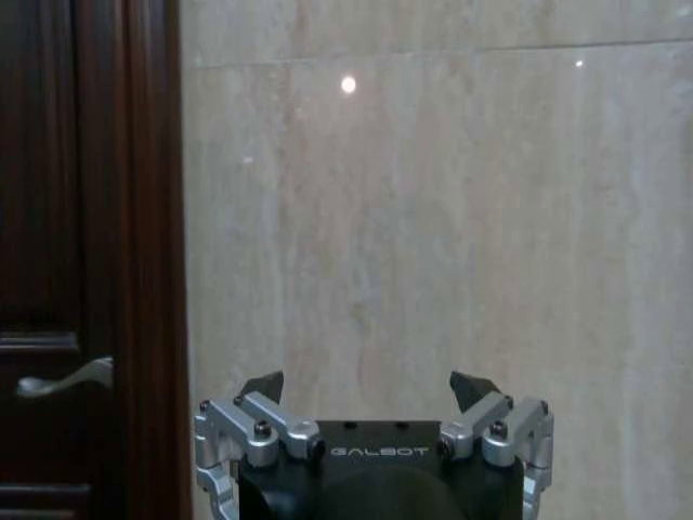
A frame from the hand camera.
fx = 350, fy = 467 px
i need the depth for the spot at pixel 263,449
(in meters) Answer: 0.119 meters
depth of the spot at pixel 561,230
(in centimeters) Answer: 28.0 centimeters
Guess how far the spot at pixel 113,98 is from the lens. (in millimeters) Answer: 293 millimeters
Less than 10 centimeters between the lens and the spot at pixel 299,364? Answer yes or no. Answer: no
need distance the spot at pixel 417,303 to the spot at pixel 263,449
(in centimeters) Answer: 19.3 centimeters
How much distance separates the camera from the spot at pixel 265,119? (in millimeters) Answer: 296 millimeters
